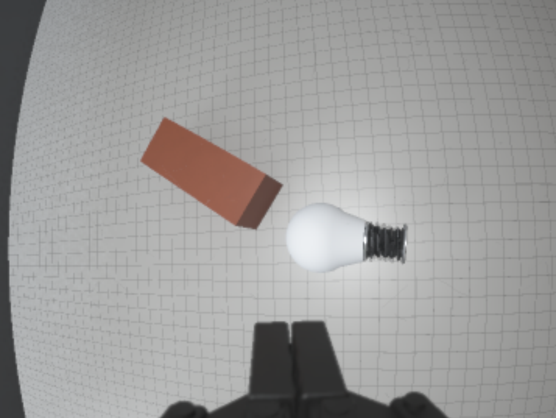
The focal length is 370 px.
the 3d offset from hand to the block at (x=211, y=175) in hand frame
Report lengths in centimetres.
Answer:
left: 4.6 centimeters; up: 5.0 centimeters; forward: 15.1 centimeters
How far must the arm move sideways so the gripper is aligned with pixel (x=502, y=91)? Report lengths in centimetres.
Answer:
right: 16.2 centimeters
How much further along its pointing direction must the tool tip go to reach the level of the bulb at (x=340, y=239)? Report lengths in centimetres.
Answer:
11.1 centimeters
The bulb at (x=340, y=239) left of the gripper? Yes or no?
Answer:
no
